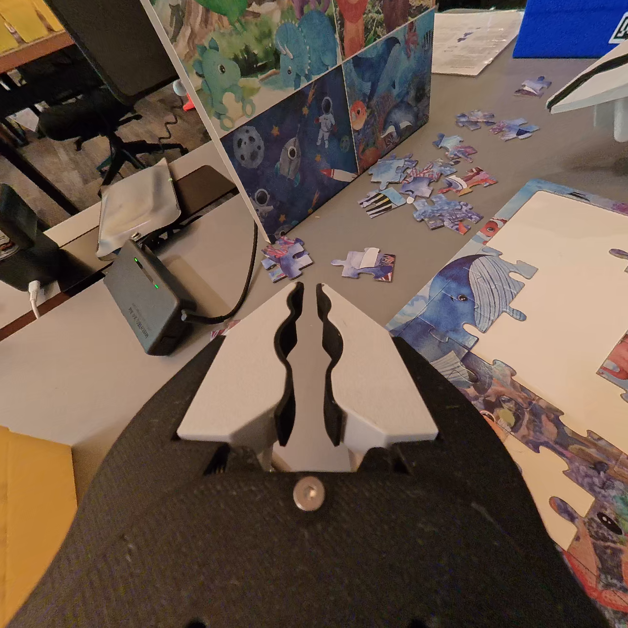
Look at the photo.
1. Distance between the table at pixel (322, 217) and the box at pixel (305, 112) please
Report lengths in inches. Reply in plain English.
My estimate is 3.9 in.
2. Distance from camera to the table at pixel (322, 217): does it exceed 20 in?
no
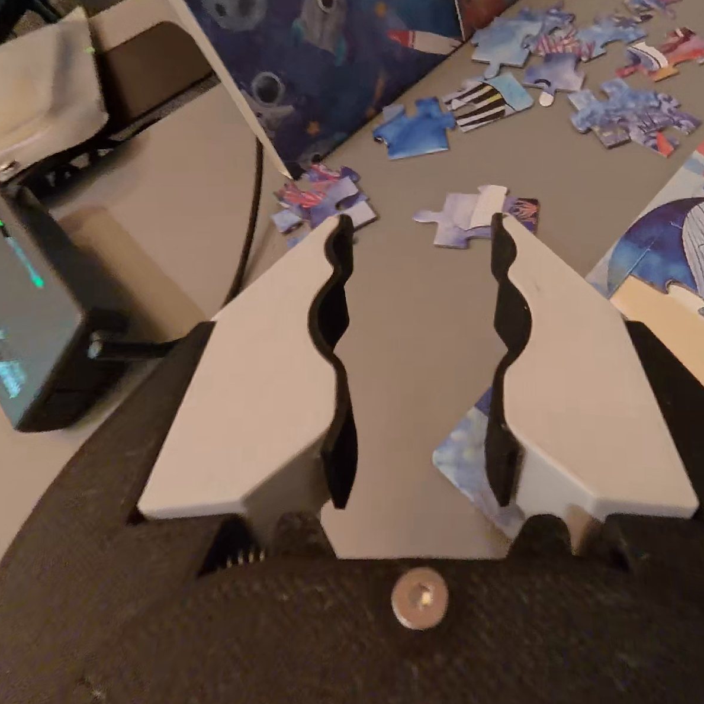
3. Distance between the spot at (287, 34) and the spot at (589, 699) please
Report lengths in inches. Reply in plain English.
My estimate is 10.1 in.
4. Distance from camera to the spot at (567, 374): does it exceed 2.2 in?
yes
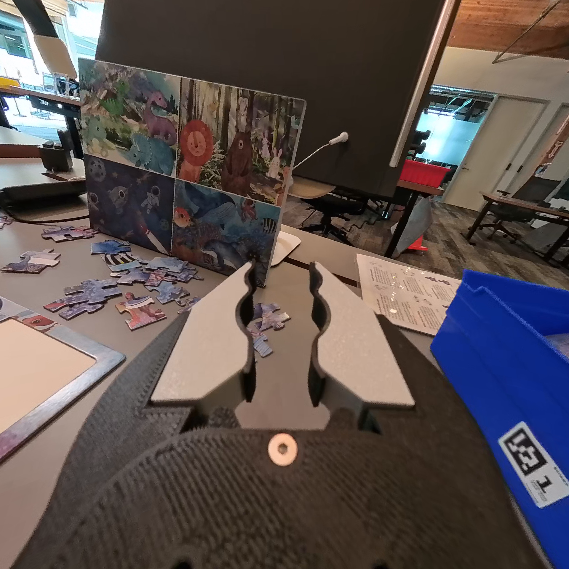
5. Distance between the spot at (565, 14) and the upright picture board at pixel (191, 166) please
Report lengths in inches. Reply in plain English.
My estimate is 272.0 in.
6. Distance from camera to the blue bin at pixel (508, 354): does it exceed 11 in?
no
